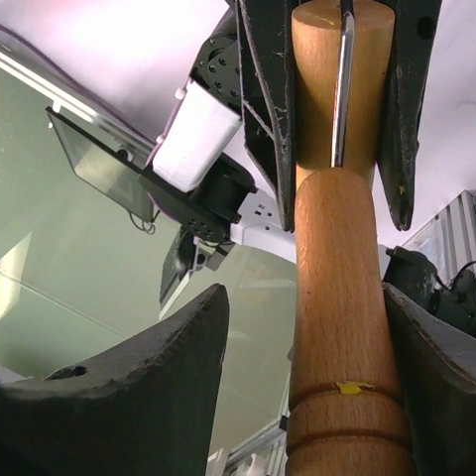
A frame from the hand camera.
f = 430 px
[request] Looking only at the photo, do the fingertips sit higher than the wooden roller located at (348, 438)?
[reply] Yes.
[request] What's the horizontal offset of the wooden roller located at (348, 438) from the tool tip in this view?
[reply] About 1.1 centimetres to the right, I think.
